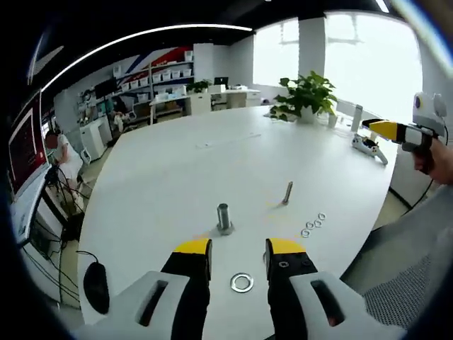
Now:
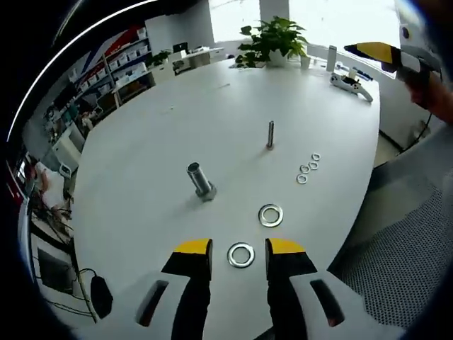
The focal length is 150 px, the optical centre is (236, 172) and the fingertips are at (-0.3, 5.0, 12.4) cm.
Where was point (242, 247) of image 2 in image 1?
[244, 276]
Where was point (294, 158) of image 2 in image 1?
[302, 214]
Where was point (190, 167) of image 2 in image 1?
[220, 206]
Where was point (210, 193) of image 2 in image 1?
[229, 229]
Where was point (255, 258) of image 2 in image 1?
[254, 286]
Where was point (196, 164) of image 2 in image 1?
[225, 205]
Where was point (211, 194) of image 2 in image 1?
[229, 230]
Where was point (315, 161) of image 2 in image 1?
[320, 219]
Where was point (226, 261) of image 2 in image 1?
[228, 286]
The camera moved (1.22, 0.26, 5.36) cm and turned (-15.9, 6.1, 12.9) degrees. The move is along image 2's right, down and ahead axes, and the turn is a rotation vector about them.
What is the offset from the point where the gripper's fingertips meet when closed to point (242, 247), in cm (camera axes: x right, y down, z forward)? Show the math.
Match in image 1: (244, 276)
Lens distortion: too large to triangulate
Depth ≈ 18.4 cm
Right of the camera ≈ 0.8 cm
Down from the camera ≈ 10.0 cm
Offset = (right, down, depth) - fingertips = (0.8, 10.0, 18.4) - (-0.3, 5.0, 12.4) = (1.1, 5.0, 6.0) cm
Between the fingers? no
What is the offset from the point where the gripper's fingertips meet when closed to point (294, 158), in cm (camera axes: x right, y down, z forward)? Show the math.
Match in image 1: (302, 214)
Lens distortion: small
Without the rotation = (302, 214) rotated by (15.9, -6.1, -12.9) degrees = (285, 158)
Parallax in x = 285 - 294 = -9 px, too small to triangulate
Depth ≈ 26.9 cm
Right of the camera ≈ 10.9 cm
Down from the camera ≈ -2.8 cm
Offset = (right, down, depth) - fingertips = (10.9, -2.8, 26.9) - (-0.3, 5.0, 12.4) = (11.2, -7.8, 14.5) cm
Between the fingers? no
